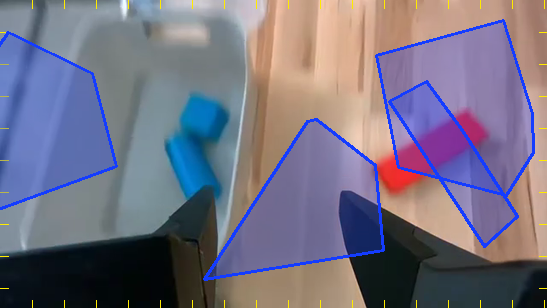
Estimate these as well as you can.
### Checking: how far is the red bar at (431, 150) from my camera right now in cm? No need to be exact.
approximately 22 cm

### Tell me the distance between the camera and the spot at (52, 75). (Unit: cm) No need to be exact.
approximately 31 cm

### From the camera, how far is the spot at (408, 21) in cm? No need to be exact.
approximately 26 cm

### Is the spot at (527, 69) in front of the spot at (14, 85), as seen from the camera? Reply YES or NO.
YES

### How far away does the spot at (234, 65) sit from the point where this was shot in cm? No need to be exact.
approximately 27 cm

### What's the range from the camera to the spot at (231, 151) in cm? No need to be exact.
approximately 26 cm

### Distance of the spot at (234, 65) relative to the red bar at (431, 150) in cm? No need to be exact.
approximately 19 cm

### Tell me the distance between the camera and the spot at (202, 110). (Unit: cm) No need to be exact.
approximately 24 cm

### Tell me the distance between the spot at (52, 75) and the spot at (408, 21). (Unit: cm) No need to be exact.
approximately 39 cm

